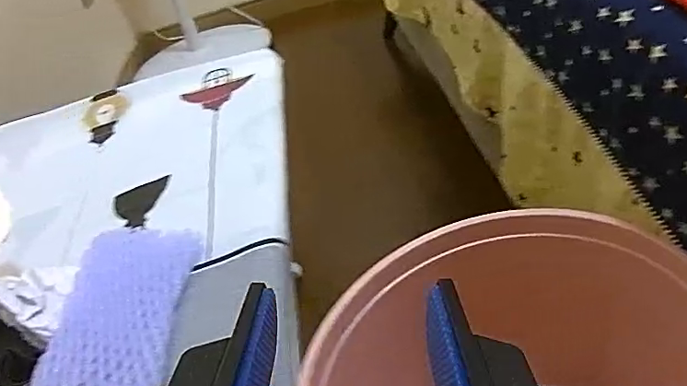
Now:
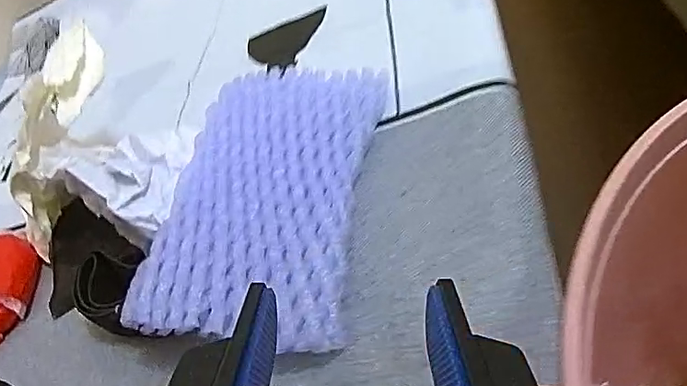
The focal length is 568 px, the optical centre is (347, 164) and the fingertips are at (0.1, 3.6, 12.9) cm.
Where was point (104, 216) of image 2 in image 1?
[14, 325]
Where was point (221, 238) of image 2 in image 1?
[91, 340]
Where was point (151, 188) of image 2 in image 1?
[46, 308]
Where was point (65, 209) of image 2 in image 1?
out of view
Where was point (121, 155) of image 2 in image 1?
[24, 283]
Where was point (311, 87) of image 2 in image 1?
[151, 241]
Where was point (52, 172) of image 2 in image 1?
out of view
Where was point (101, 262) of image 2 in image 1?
[13, 357]
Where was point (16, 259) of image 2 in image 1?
out of view
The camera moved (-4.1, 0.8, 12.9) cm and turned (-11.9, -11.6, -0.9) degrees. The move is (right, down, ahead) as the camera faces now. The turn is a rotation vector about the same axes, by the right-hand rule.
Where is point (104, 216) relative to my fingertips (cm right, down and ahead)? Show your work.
Match in image 1: (14, 325)
Lens distortion: too large to triangulate
Depth ≈ 24.9 cm
Right of the camera ≈ -11.4 cm
Down from the camera ≈ 2.4 cm
Offset = (right, down, depth) - fingertips = (-11.4, 2.4, 24.9) - (0.1, 3.6, 12.9) = (-11.5, -1.2, 12.0) cm
Is that point where the fingertips would close? no
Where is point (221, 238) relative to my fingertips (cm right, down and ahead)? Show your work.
Match in image 1: (91, 340)
Lens distortion: too large to triangulate
Depth ≈ 20.5 cm
Right of the camera ≈ -4.7 cm
Down from the camera ≈ 2.7 cm
Offset = (right, down, depth) - fingertips = (-4.7, 2.7, 20.5) - (0.1, 3.6, 12.9) = (-4.8, -0.9, 7.6) cm
Is that point where the fingertips would close? no
